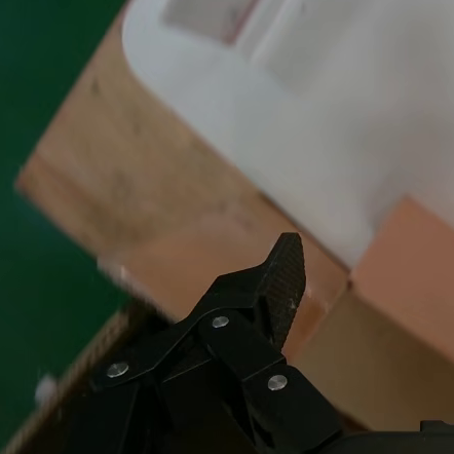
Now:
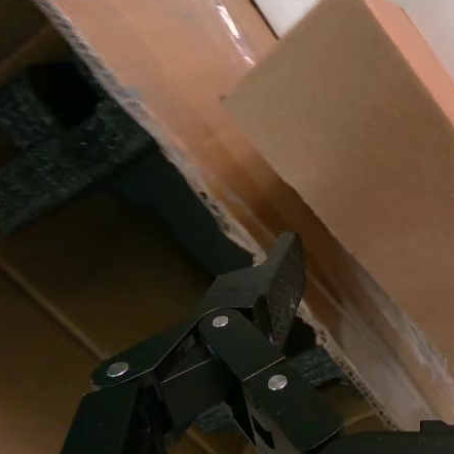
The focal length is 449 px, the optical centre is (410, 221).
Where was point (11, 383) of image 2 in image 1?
out of view
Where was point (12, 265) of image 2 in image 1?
out of view
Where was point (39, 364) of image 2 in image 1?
out of view
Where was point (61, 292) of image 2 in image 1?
out of view
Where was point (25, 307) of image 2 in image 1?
out of view
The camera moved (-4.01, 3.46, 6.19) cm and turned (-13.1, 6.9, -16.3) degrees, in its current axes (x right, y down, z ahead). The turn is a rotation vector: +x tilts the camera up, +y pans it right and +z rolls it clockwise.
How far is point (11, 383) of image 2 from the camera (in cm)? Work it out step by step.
Same point in image 1: out of view, so can't triangulate
Depth ≈ 33.8 cm
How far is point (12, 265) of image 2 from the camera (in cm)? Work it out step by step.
Same point in image 1: out of view, so can't triangulate
Depth ≈ 36.4 cm
